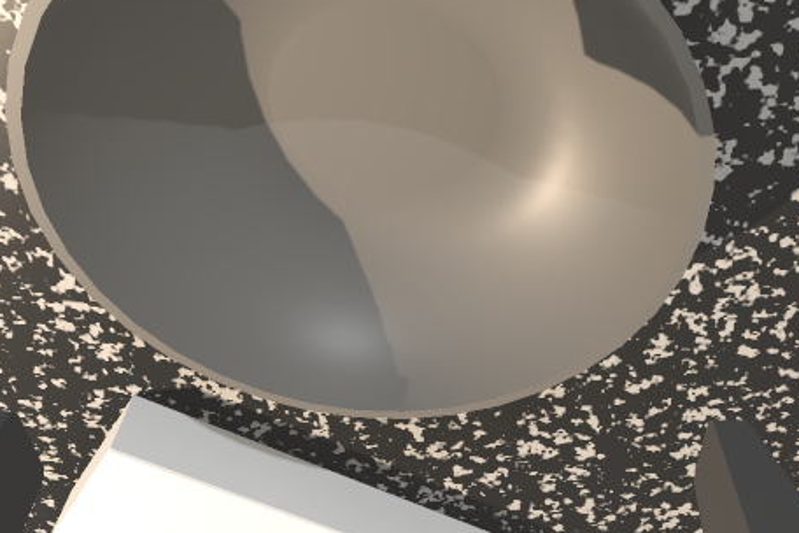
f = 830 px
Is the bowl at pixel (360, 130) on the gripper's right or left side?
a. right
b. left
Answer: b. left
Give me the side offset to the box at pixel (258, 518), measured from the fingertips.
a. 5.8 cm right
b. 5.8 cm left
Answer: b. 5.8 cm left
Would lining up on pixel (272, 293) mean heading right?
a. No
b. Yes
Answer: a. No
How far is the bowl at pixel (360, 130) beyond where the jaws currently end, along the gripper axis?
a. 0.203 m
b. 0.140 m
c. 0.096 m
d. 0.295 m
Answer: c. 0.096 m
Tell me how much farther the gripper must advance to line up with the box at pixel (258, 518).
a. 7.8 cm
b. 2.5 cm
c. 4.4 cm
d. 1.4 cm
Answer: a. 7.8 cm
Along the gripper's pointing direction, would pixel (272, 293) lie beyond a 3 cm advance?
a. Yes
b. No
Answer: a. Yes
